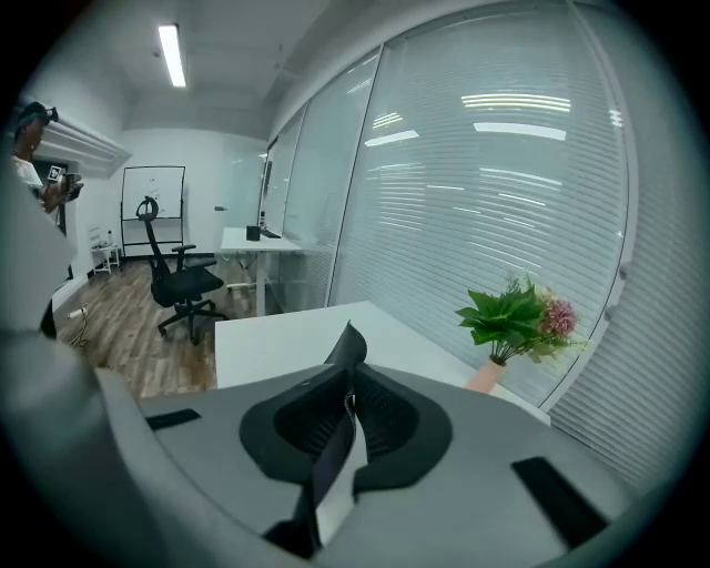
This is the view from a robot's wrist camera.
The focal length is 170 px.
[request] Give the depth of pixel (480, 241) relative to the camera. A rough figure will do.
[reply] 45 cm
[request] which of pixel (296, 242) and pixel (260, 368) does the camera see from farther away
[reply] Pixel (296, 242)
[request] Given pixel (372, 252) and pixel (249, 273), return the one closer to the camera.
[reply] Pixel (372, 252)
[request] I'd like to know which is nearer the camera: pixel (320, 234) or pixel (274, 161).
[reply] Pixel (320, 234)
